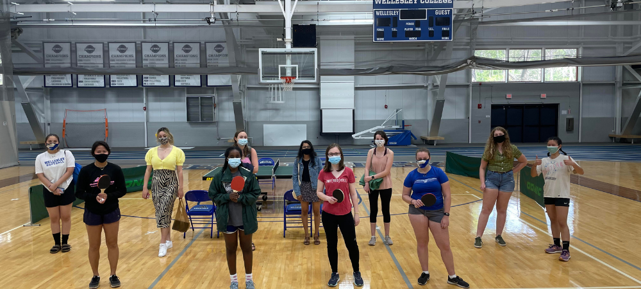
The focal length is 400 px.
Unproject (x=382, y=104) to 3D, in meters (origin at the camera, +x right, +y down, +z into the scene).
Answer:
(3.55, -2.27, 22.98)

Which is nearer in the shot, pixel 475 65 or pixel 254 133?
pixel 475 65

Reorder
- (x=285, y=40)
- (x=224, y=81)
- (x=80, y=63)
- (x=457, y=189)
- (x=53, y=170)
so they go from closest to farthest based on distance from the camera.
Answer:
(x=53, y=170), (x=457, y=189), (x=285, y=40), (x=80, y=63), (x=224, y=81)

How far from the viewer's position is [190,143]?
22703 millimetres

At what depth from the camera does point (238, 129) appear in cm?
2148

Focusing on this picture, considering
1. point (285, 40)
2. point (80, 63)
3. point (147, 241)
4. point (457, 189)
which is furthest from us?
point (80, 63)

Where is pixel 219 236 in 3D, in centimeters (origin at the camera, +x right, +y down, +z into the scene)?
(-165, 150, 664)

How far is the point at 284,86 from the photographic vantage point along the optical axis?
1544 centimetres

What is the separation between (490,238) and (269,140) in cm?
1762

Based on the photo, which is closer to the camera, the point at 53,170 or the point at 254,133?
the point at 53,170

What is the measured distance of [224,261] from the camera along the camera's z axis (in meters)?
5.45

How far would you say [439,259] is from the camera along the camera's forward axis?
5402 millimetres

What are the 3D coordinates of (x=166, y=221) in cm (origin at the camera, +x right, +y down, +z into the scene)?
(-210, 106, 553)

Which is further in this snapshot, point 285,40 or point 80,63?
point 80,63

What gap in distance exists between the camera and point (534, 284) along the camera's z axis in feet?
14.8

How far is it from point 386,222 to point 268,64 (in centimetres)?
890

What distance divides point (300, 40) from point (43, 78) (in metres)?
14.6

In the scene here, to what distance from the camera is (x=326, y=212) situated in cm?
439

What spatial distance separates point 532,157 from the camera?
55.8 ft

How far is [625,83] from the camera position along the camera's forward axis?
22.5 m

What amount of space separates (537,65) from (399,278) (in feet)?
43.6

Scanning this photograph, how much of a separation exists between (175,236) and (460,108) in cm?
1996

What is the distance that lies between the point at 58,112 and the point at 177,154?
2101 cm
